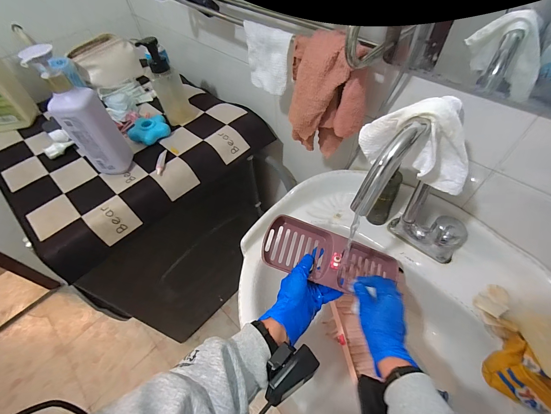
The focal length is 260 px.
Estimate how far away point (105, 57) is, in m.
0.786
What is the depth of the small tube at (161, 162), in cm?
63.6
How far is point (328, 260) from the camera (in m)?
0.442
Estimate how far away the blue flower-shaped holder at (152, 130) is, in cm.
69.4
